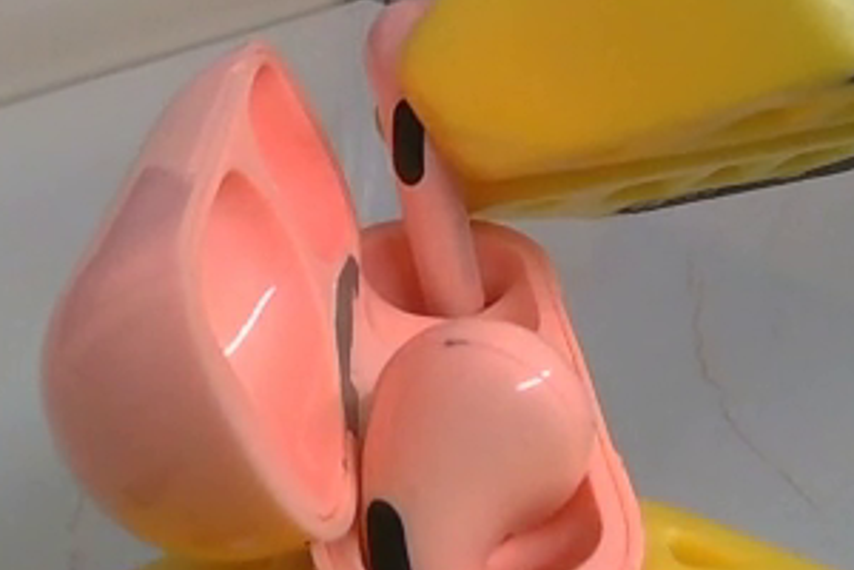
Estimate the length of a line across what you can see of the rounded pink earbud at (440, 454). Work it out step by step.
Real span ≈ 1.4 cm
Opposite edges: (364, 436), (580, 487)
Apparent span = √((580 − 364)² + (487 − 436)²) = 222 px
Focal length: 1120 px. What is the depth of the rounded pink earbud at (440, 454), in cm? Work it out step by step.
Depth = focal length × real span / apparent span = 1120 × 1.4 / 222 = 7.1 cm
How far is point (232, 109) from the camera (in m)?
0.084
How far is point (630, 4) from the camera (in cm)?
9.3
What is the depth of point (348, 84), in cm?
73.4
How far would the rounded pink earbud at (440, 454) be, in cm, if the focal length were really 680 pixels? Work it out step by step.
Depth = focal length × real span / apparent span = 680 × 1.4 / 222 = 4.3 cm
